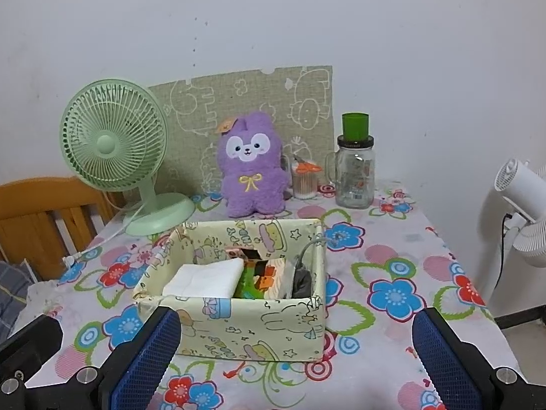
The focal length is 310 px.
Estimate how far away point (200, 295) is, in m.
0.302
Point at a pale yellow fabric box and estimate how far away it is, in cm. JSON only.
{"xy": [248, 328], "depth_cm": 28.2}
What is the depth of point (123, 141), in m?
0.450
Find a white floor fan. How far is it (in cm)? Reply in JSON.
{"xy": [543, 208], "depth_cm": 55.3}
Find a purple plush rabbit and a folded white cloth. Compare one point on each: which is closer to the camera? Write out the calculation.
Purple plush rabbit: at (253, 166), depth ≈ 59.2 cm
Folded white cloth: at (204, 277), depth ≈ 32.4 cm
Comparison: 32.4 < 59.2
Closer: folded white cloth
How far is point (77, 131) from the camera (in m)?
0.427
